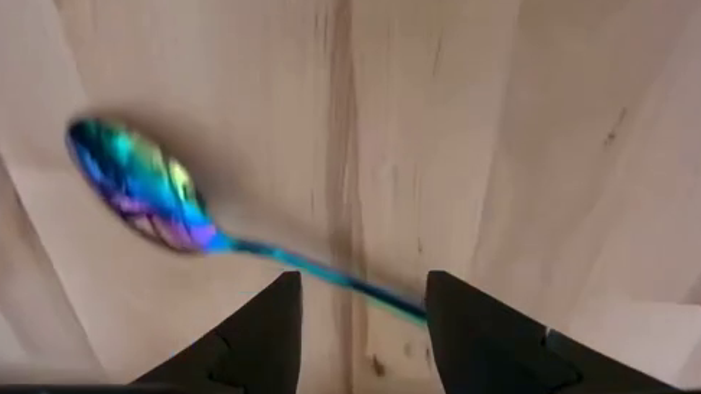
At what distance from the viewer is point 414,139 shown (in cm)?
15.3

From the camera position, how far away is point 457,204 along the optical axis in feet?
0.54

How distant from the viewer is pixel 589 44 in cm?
13.2

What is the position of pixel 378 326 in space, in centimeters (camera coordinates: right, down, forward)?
(1.2, 5.7, 20.3)

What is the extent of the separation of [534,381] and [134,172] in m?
0.14

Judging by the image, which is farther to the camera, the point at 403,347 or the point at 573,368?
the point at 403,347

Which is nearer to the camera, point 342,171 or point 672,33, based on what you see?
point 672,33

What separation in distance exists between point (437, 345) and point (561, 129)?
0.09 m

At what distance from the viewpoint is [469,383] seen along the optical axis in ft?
0.27

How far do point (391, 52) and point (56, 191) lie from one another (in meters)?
0.14

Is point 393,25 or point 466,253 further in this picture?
point 466,253

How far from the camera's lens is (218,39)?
14.1cm

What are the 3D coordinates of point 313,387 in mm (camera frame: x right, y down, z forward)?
(-19, 96, 231)

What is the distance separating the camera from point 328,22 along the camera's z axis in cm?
13.5

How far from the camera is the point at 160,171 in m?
0.15

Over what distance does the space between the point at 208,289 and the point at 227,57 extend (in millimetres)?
105

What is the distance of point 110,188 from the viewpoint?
0.522ft
